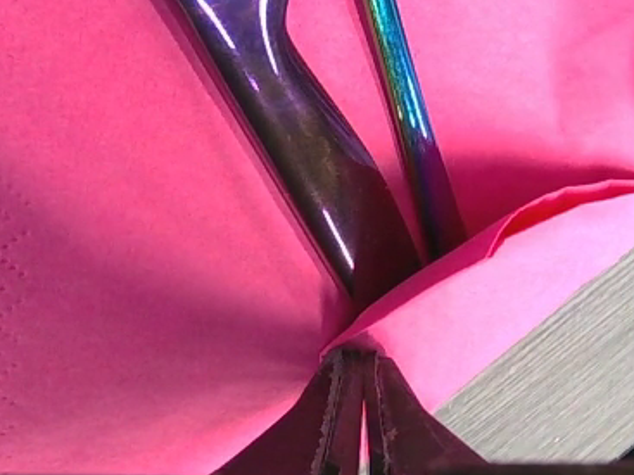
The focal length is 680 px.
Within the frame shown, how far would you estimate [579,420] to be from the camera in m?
0.241

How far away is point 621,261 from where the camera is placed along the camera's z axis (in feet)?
0.638

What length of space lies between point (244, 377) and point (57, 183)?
0.189 feet

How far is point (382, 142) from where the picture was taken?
12.5cm

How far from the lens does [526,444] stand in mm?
228

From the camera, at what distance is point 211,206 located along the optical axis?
0.378 feet

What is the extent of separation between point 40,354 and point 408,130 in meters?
0.074

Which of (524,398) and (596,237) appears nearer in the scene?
(596,237)

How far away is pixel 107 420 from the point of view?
0.423ft

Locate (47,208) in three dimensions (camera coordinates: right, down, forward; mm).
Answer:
(-39, -4, 102)

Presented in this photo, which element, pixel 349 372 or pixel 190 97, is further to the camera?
pixel 349 372

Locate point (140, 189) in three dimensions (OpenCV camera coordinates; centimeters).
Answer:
(-2.7, -0.7, 10.8)

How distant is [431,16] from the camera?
0.116 meters

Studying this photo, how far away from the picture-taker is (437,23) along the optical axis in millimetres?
117

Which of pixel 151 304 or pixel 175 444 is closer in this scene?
pixel 151 304

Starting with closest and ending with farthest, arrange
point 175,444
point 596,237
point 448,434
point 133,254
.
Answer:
point 448,434 → point 133,254 → point 175,444 → point 596,237

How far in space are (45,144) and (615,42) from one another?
4.46 inches

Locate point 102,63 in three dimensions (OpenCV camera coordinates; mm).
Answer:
(-29, -23, 95)

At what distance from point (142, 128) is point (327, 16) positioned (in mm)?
33

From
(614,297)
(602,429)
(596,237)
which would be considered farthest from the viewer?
(602,429)

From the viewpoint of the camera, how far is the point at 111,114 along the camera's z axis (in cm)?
10.0

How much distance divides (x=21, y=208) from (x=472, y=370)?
0.375ft

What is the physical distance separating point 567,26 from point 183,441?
0.114m
